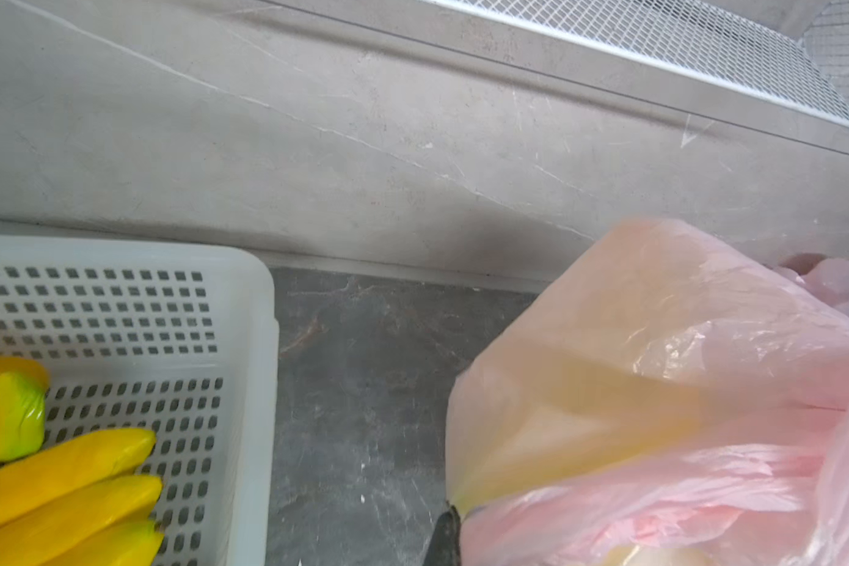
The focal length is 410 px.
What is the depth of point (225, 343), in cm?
34.0
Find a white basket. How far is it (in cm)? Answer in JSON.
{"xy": [148, 327], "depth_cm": 32.1}
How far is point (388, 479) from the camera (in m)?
0.341
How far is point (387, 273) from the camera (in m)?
0.464
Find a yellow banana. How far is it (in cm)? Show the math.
Pixel: (120, 452)
Edges: (3, 466), (21, 516)
Apparent size = sqrt((21 - 3)**2 + (516 - 466)**2) = 53 px
Actual size ~ 3.0 cm
Distance from the camera = focal length * actual size / apparent size = 410 * 3.0 / 53 = 23.2 cm
